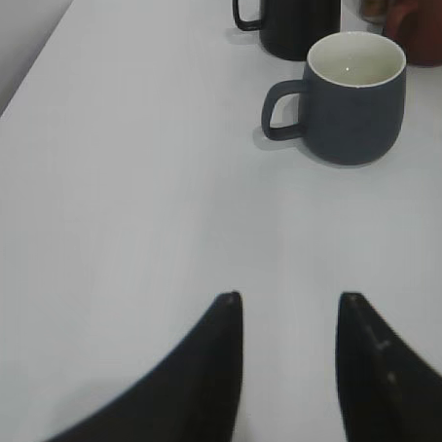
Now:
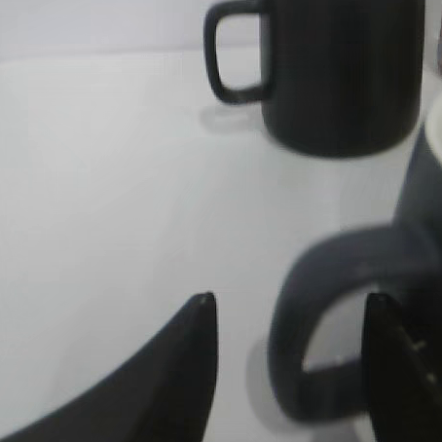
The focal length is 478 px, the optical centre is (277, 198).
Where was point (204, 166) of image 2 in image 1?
[230, 62]
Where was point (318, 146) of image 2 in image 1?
[286, 54]
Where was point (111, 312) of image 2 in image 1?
[199, 117]
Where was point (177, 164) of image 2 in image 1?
[217, 59]
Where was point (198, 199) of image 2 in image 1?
[228, 76]
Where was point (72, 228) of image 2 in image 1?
[173, 86]
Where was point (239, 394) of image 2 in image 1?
[249, 141]
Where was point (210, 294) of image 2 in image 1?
on the gripper
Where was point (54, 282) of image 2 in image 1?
[172, 106]
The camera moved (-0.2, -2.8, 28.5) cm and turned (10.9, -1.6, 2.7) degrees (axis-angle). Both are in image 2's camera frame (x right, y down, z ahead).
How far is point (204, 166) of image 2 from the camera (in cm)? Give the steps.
Same point in image 1: (230, 62)
Lens distortion: small
Without the rotation = (230, 62) rotated by (-10.9, 1.6, -2.7) degrees = (241, 158)
Shift in x = 241 - 204 = 37 px
Pixels from centre = 241 - 277 = -36 px
Depth = (focal length * move right - pixels from centre * move ahead) / shift = (478 * (-0.2) - (-36) * 28.5) / 37 = (-95.6 - (-1026)) / 37 = 930.4 / 37 = 25.1 cm
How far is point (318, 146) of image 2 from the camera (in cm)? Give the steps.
Same point in image 1: (286, 54)
Lens distortion: small
Without the rotation = (286, 54) rotated by (-10.9, 1.6, -2.7) degrees = (294, 148)
Shift in x = 294 - 318 = -24 px
Pixels from centre = 294 - 277 = 17 px
Depth = (focal length * move right - pixels from centre * move ahead) / shift = (478 * (-0.2) - 17 * 28.5) / (-24) = (-95.6 - 484.5) / (-24) = -580.1 / (-24) = 24.2 cm
